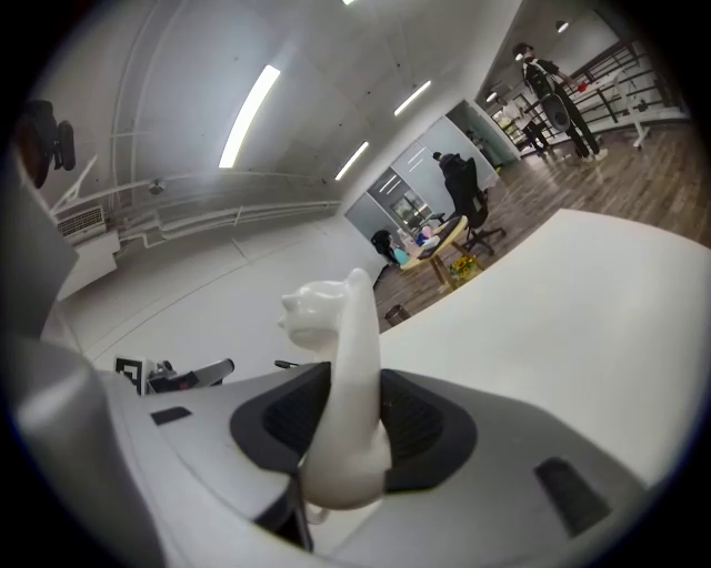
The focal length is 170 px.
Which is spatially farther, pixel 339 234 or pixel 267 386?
pixel 339 234

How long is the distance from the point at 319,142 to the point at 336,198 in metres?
2.144

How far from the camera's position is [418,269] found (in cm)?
327.0

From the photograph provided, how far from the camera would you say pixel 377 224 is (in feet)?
17.848

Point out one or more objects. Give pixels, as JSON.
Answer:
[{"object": "soap dish", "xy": [339, 378]}]

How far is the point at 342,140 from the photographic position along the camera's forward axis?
12.632 ft

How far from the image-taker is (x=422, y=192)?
14.528 feet

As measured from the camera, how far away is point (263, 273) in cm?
266.1

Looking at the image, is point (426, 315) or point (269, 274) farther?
point (269, 274)

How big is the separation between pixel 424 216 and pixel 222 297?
5.364m

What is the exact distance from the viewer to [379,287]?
14.572ft

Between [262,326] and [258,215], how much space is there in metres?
1.966

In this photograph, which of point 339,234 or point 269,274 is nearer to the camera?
point 269,274

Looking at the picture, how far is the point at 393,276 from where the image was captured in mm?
4212

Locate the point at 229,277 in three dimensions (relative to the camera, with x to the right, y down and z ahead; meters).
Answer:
(-1.899, -0.085, 2.211)

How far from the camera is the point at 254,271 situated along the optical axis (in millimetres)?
2560

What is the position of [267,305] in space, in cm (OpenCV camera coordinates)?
(-134.4, 34.4, 241.2)

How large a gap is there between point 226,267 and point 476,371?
3010mm
